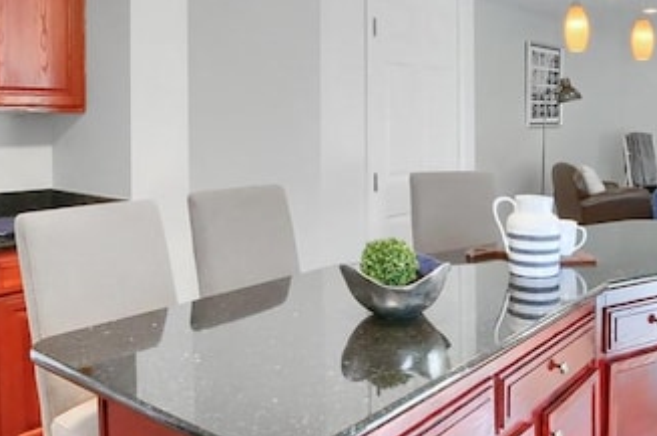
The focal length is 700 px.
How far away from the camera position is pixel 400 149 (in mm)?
3607

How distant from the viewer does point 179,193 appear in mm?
3201

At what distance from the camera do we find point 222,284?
220cm

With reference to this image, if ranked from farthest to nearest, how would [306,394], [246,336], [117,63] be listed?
[117,63]
[246,336]
[306,394]

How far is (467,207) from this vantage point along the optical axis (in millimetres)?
2871

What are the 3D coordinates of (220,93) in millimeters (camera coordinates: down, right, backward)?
(-563, -482, -3164)

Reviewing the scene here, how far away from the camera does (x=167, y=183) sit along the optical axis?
3.16m

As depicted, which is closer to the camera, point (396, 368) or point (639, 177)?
point (396, 368)

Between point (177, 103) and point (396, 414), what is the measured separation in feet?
7.60

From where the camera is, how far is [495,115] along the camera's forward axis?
21.5 feet

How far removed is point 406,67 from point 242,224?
5.53 feet

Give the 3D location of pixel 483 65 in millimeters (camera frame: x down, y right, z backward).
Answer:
(-1422, 1441, -6352)

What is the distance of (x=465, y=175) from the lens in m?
2.90

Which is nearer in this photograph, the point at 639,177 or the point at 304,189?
the point at 304,189

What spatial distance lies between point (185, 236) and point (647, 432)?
2.01m

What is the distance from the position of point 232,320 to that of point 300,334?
0.65ft

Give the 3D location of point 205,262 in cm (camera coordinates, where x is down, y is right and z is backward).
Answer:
(13, -36, -220)

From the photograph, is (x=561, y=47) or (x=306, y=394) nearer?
(x=306, y=394)

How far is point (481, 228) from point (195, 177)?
1.29 m

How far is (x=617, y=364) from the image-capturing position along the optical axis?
6.38 ft

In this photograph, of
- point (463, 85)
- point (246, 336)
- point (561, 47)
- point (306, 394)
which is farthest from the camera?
point (561, 47)

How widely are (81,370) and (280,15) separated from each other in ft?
6.98

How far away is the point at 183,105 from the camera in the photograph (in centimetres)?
318
